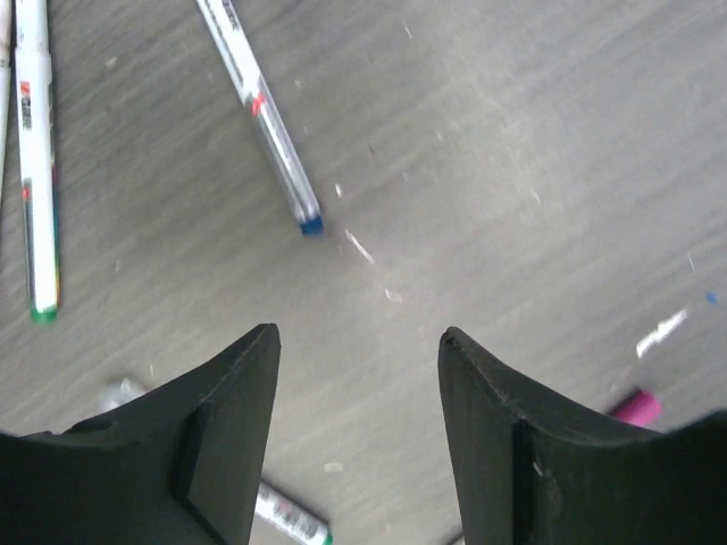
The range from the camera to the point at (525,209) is 8 inches.
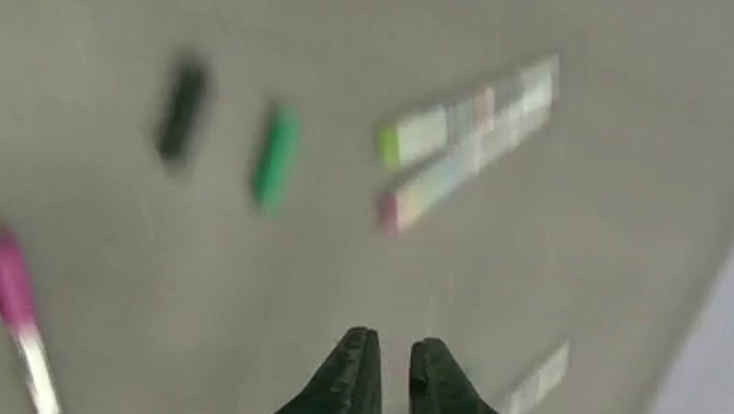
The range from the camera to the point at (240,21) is 13 inches.
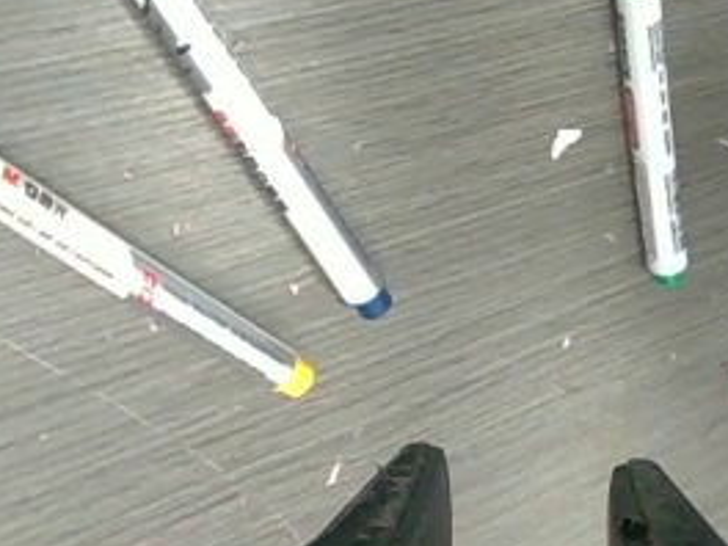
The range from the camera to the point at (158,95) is 10 inches.
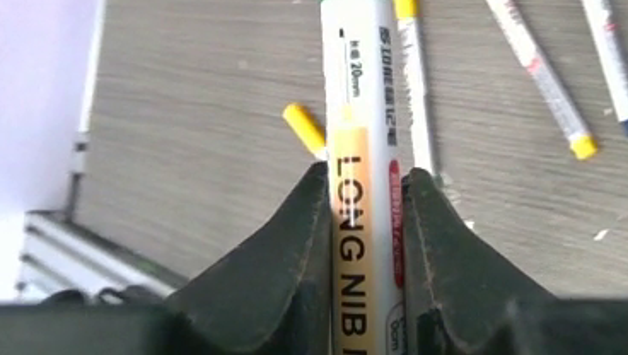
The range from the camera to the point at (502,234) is 15 inches.
